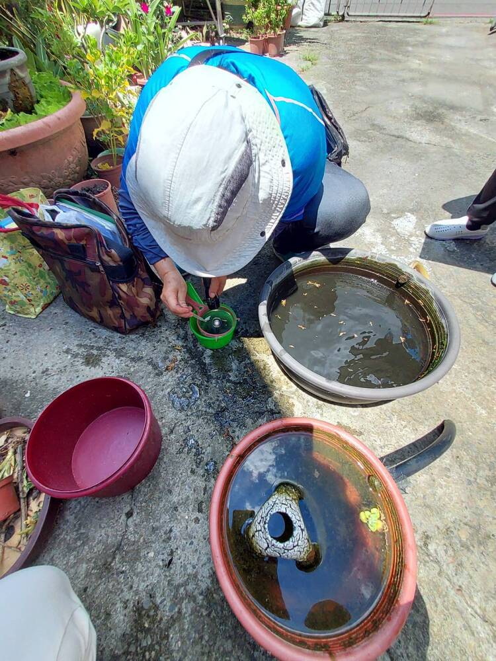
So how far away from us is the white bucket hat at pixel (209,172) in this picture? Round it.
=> 0.53 meters
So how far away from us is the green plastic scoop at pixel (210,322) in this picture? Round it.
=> 0.99 meters
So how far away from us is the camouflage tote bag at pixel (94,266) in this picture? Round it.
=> 0.86 meters
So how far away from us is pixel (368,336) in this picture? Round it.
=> 0.95 meters
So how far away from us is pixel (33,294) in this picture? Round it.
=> 1.04 meters
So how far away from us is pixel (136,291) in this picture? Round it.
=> 0.93 meters
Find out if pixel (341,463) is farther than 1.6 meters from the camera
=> No
